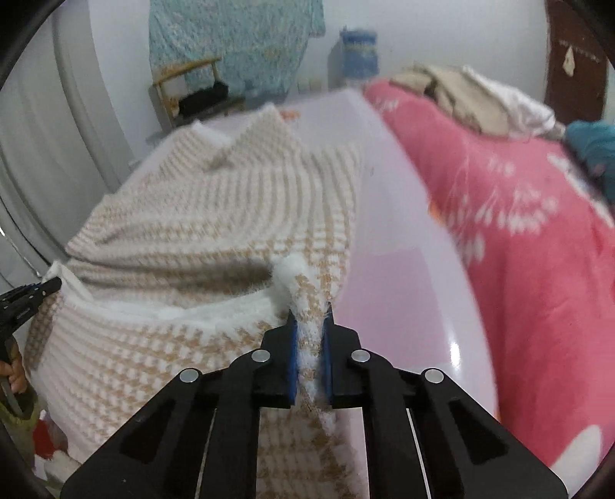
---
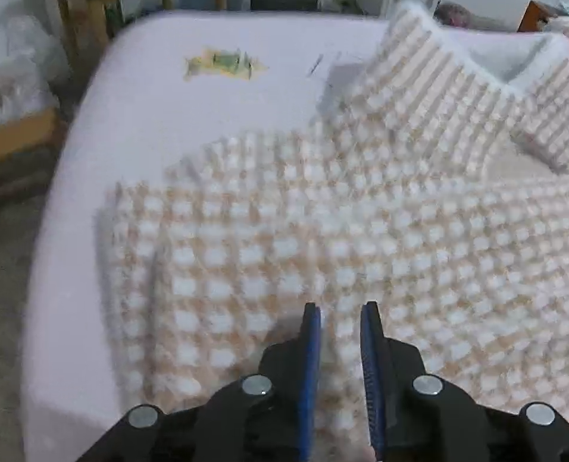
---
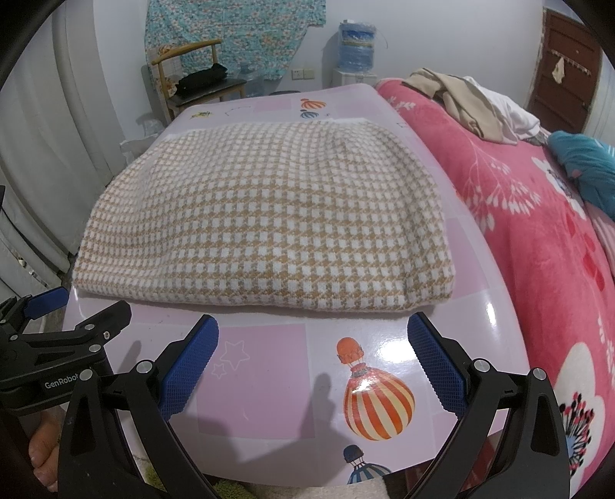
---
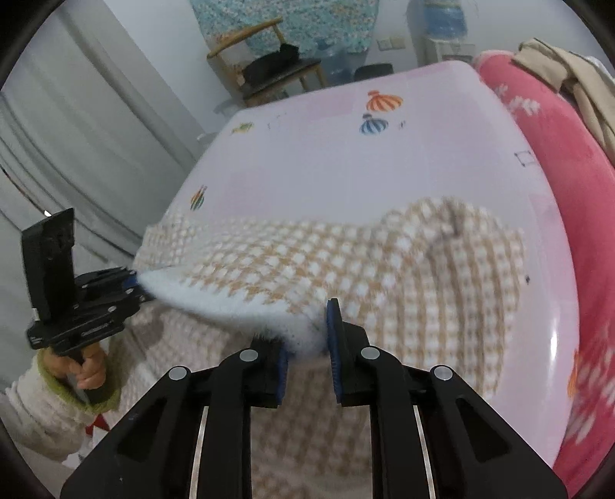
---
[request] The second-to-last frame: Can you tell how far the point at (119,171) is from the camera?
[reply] Around 1135 mm.
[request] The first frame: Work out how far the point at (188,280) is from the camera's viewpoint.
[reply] Around 164 mm.
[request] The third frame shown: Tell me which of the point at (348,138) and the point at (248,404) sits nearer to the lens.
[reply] The point at (248,404).
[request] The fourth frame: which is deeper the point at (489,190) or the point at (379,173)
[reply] The point at (379,173).
